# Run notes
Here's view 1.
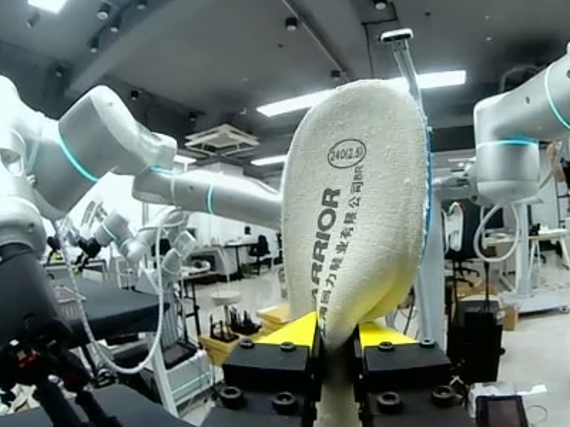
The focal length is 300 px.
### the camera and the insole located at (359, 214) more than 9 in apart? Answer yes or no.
No.

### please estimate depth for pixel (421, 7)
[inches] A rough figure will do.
94 in.

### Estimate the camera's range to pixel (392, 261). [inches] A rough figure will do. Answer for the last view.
4 in.

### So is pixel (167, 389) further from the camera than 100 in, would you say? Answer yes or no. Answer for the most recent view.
No.

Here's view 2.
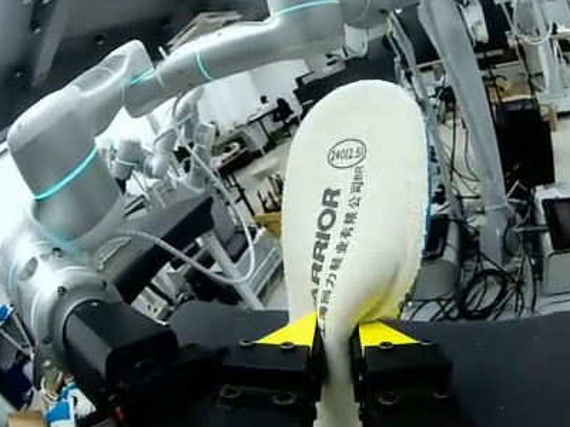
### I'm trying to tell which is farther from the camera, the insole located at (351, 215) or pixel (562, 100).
Pixel (562, 100).

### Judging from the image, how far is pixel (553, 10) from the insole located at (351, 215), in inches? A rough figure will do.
213 in.

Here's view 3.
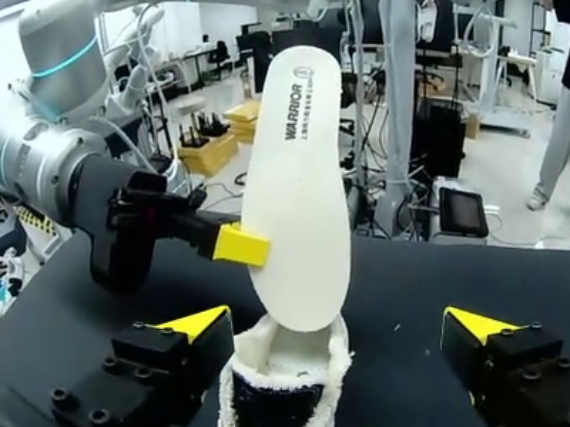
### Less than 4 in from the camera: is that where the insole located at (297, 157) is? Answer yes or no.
No.

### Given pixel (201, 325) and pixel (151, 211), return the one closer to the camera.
Pixel (201, 325).

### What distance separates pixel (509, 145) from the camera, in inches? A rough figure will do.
87 in.

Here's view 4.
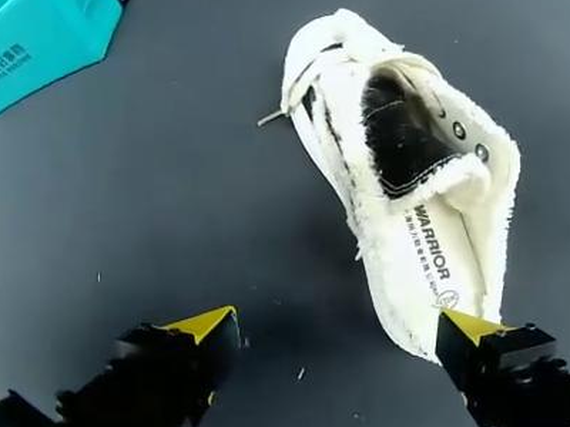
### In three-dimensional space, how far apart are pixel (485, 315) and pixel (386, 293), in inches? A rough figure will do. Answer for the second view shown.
41 in.

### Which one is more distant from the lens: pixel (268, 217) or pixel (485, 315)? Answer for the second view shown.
Pixel (268, 217).

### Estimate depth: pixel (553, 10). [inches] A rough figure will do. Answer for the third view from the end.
92 in.

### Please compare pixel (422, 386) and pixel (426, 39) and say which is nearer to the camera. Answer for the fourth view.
Pixel (422, 386).

